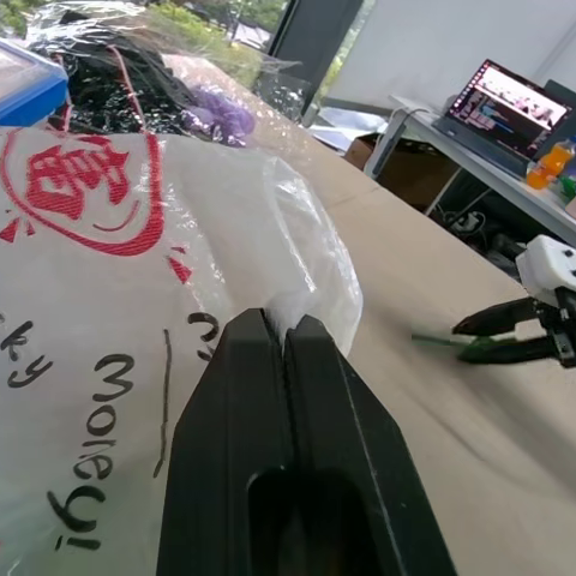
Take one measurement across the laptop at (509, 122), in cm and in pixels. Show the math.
Actual size ≈ 25.5 cm
Edge pixels: (463, 90), (542, 144)
Size in pixels = √((542 - 463)² + (144 - 90)²) = 96 px
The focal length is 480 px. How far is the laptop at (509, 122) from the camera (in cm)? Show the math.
Depth = focal length × actual size / size in pixels = 480 × 25.5 / 96 = 127.5 cm
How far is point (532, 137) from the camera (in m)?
1.256
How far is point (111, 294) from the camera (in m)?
0.115
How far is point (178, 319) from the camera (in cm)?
11.1
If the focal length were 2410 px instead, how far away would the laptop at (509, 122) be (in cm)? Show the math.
Depth = focal length × actual size / size in pixels = 2410 × 25.5 / 96 = 640.2 cm
